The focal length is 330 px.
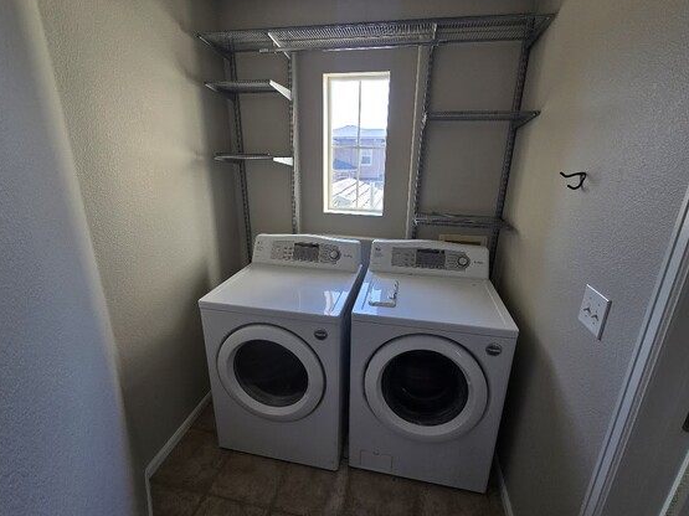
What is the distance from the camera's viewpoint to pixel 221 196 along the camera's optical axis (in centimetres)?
208

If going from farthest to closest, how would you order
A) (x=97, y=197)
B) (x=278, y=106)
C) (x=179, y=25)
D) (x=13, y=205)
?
(x=278, y=106) > (x=179, y=25) > (x=97, y=197) > (x=13, y=205)

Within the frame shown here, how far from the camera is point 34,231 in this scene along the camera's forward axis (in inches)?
24.0

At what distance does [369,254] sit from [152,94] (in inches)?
56.5

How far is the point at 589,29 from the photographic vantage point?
113cm

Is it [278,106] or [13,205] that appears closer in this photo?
[13,205]

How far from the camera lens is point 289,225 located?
2259mm

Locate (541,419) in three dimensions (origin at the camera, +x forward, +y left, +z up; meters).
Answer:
(1.24, -0.73, -0.60)

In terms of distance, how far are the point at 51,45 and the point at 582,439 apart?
2020 millimetres

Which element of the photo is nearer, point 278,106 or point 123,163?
point 123,163

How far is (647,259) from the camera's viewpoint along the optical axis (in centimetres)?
78

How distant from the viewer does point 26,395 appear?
1.77 ft

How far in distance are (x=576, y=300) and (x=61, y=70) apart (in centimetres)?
184

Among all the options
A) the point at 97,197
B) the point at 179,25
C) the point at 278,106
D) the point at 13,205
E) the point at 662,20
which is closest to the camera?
the point at 13,205

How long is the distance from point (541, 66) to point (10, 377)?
206 centimetres

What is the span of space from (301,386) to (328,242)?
2.61ft

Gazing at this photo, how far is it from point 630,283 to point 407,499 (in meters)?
1.32

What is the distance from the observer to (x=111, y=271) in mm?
1319

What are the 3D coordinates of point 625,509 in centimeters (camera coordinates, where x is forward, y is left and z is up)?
(83, -69, -62)

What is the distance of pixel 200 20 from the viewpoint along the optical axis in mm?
1790

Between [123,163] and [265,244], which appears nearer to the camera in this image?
[123,163]

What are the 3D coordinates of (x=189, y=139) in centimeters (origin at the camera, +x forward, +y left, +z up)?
(174, 82, 62)

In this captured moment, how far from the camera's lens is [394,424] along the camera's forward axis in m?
1.49
